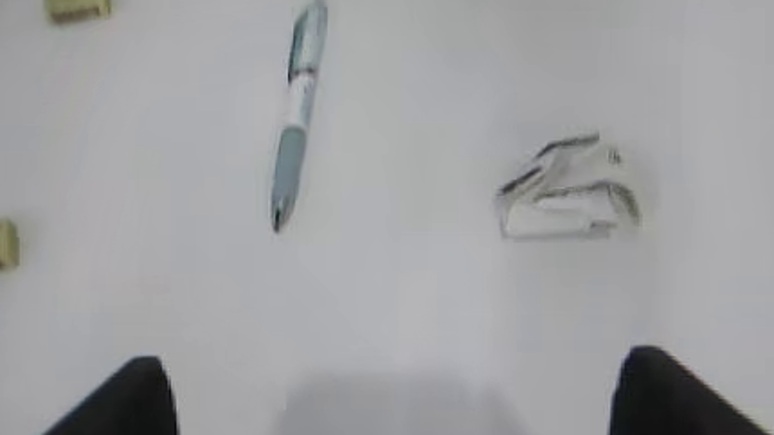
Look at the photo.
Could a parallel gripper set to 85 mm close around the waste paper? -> yes
